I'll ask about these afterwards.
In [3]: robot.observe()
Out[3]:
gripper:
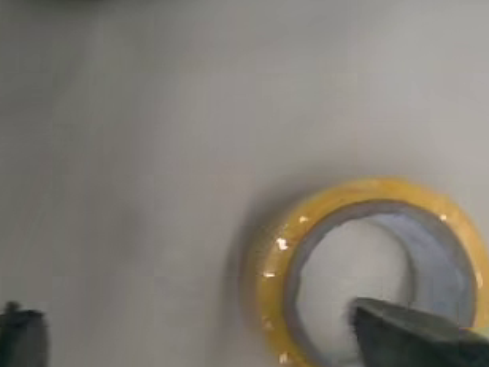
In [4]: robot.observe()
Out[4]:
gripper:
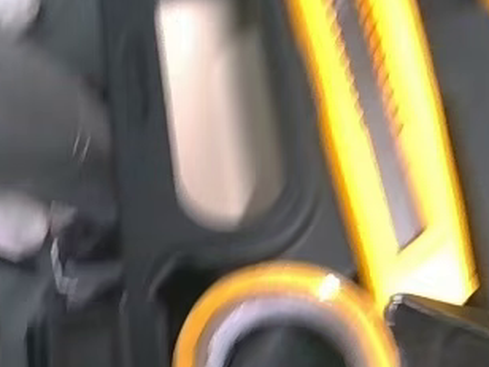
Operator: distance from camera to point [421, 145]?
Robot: 16.2 cm.
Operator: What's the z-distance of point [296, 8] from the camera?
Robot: 17.7 cm.
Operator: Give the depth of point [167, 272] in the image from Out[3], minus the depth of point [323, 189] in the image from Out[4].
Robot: -2.8 cm.
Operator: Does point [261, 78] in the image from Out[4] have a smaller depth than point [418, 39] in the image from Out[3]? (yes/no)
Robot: No.
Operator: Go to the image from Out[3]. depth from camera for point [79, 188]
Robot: 13.1 cm.
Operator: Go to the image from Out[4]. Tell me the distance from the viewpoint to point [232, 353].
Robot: 14.6 cm.
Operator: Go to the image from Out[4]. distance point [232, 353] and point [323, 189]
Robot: 4.6 cm.
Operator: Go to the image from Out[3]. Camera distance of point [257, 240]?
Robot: 13.5 cm.
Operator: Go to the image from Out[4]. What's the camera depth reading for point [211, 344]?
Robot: 14.1 cm.
